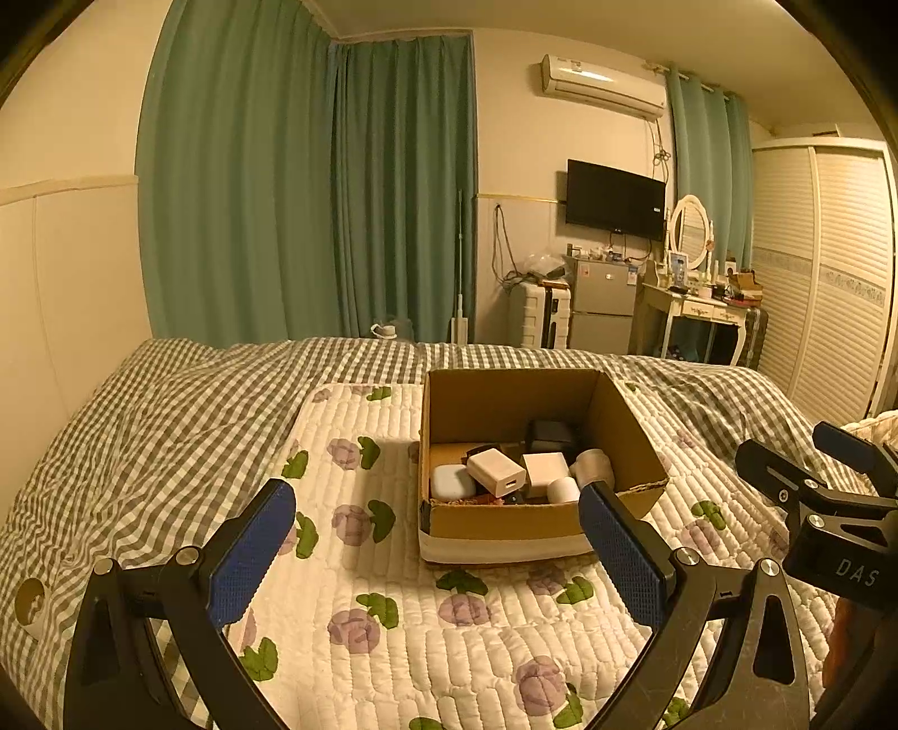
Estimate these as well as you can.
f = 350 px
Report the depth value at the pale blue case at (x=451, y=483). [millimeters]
352 mm

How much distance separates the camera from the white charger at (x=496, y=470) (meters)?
0.332 m

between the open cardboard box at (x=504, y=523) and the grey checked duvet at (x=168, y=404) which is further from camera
the grey checked duvet

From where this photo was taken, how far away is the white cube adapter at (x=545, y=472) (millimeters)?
353 mm

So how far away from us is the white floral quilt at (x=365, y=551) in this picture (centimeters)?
29.0 cm

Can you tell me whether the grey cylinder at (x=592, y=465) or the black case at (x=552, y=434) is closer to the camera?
the grey cylinder

